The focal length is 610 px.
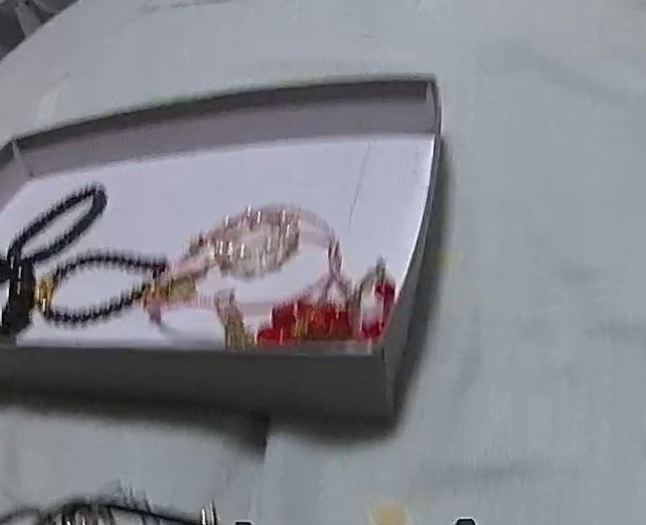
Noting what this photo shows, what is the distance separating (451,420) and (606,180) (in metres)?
0.147

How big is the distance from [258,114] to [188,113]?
0.145 ft

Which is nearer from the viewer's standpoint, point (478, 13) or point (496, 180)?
point (496, 180)

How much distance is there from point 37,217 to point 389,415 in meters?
0.274

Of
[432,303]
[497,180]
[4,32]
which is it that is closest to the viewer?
[432,303]

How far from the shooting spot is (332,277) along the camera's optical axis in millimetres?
251

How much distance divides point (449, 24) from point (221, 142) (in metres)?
0.211

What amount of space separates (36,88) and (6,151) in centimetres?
25.0

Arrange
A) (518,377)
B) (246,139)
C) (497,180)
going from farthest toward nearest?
(246,139) > (497,180) > (518,377)

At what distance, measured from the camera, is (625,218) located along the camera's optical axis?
24.1 cm

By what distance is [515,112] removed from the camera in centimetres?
32.2

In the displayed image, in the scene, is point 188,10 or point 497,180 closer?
point 497,180

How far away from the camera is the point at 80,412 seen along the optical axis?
0.223 metres

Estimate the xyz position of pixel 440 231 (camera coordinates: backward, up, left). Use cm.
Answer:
(-25.8, 1.4, -5.0)

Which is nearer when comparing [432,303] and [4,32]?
[432,303]

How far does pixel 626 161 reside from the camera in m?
0.271

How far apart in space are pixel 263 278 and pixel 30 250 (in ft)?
0.530

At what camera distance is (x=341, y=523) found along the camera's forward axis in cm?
16.9

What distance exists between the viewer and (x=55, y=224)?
0.345 metres

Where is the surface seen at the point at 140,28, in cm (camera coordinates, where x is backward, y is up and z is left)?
(-64.5, 27.5, 20.5)

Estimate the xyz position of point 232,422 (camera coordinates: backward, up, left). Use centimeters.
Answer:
(-20.8, -5.5, 3.2)

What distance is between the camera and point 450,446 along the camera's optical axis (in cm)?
18.1

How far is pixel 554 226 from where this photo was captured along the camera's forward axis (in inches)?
9.68
